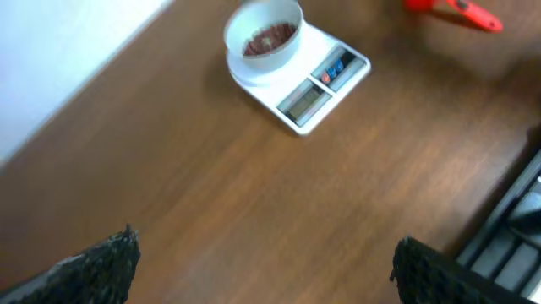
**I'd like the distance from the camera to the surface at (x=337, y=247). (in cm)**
33.4 centimetres

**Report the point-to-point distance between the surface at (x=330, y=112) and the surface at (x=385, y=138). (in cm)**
8.5 centimetres

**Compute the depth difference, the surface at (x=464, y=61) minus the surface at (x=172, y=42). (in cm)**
-20.6 centimetres

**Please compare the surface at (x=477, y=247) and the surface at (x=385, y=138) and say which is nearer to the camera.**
The surface at (x=477, y=247)

